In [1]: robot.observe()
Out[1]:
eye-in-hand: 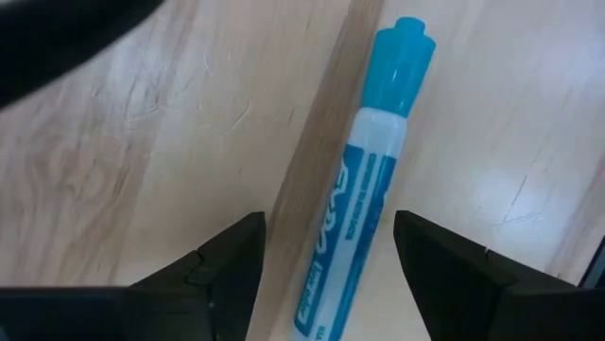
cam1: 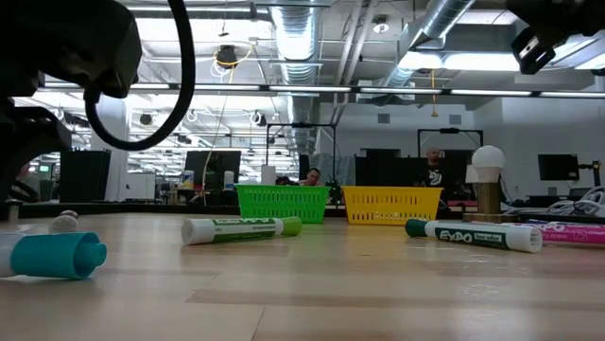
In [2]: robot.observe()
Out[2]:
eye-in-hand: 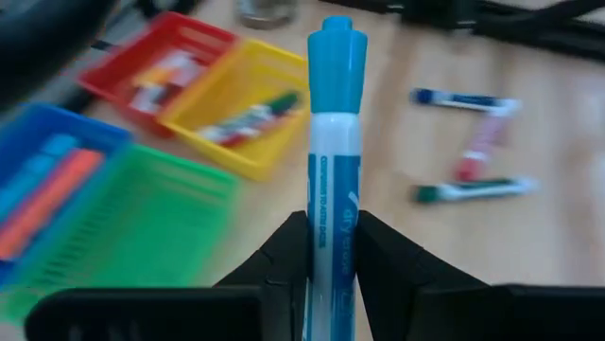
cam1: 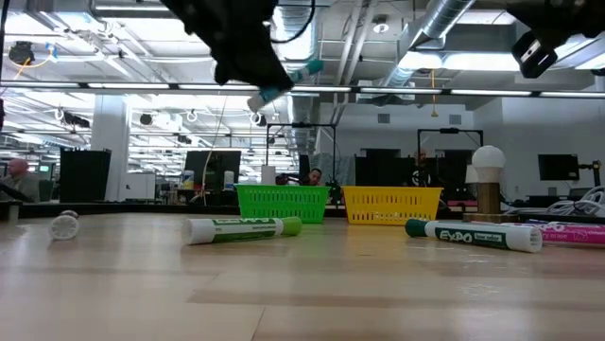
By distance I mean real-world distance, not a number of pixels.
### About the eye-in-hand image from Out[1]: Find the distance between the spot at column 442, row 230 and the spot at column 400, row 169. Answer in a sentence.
That's roughly 2.7 cm.

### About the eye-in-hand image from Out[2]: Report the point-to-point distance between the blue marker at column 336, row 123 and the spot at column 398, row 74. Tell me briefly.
Just about 37.4 cm.

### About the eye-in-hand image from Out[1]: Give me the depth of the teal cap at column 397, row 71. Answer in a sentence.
The teal cap at column 397, row 71 sits about 8.7 cm away.

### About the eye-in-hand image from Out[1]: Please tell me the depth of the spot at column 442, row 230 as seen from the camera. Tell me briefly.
Maybe 8.8 cm.

